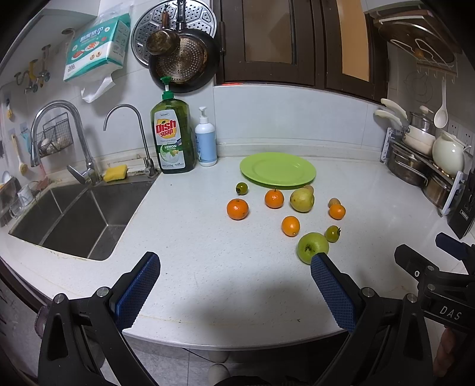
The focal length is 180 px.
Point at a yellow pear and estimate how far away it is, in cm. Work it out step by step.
Location: (301, 200)
Opposite edges: (299, 188), (306, 212)
Apparent size = √((306 - 299)² + (212 - 188)²) = 25 px
Real size ≈ 5.1 cm
Distance = focal length × real size / apparent size = 180 × 5.1 / 25 = 36.7 cm
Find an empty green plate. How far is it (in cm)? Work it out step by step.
Location: (278, 170)
Opposite edges: (239, 168), (316, 172)
Apparent size = √((316 - 239)² + (172 - 168)²) = 77 px
Real size ≈ 22.1 cm
Distance = focal length × real size / apparent size = 180 × 22.1 / 77 = 51.7 cm
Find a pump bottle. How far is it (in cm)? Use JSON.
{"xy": [205, 142], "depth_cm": 52.3}
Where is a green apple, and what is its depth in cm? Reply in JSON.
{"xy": [312, 247], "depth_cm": 24.2}
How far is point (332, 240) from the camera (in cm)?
28.8
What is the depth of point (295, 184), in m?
0.427
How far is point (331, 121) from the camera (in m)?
0.563
